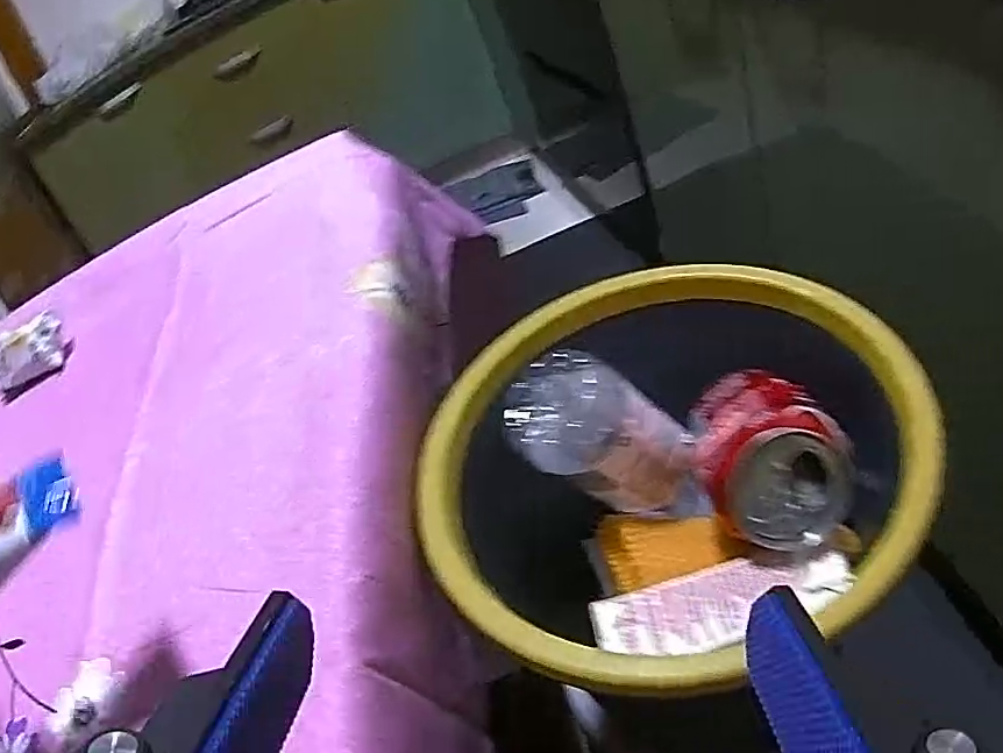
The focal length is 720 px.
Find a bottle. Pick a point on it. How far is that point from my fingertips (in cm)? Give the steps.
Where the fingertips would meet: pixel (523, 622), depth ≈ 12.9 cm
Bottle: pixel (575, 416), depth ≈ 34.4 cm
Ahead = object depth − fingertip depth = 34.4 − 12.9 = 21.5 cm
Right of the fingertips ≈ 2.6 cm
Down from the fingertips ≈ -4.1 cm
Distance = √(ahead² + right² + down²) = √(21.5² + 2.6² + (-4.1)²) = 22.0 cm
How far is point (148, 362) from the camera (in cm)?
41.1
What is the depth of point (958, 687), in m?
0.746
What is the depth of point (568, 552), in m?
0.424
